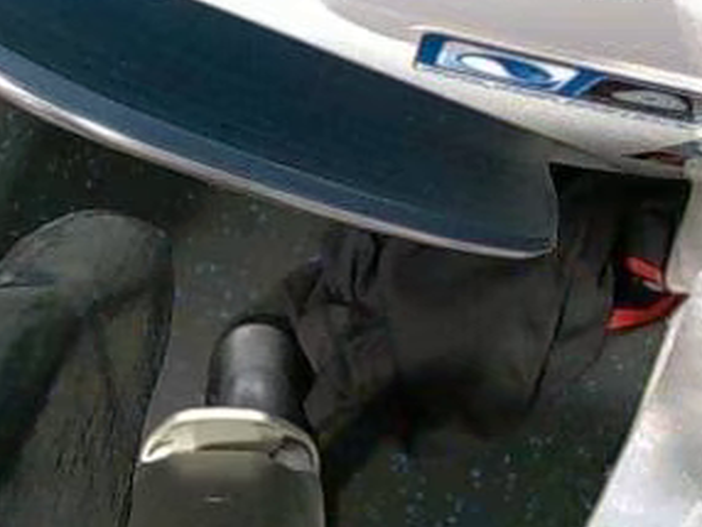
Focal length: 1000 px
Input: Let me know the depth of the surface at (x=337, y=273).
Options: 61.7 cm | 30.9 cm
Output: 61.7 cm
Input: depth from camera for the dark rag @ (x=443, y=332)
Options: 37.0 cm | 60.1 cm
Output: 60.1 cm
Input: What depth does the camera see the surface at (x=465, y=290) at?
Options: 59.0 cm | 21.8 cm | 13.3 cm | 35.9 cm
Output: 59.0 cm
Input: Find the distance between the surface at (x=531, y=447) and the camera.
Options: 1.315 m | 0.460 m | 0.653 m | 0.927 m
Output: 0.653 m
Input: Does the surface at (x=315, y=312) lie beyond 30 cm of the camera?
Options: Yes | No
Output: Yes
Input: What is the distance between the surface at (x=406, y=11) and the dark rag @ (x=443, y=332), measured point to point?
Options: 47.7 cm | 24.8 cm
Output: 47.7 cm
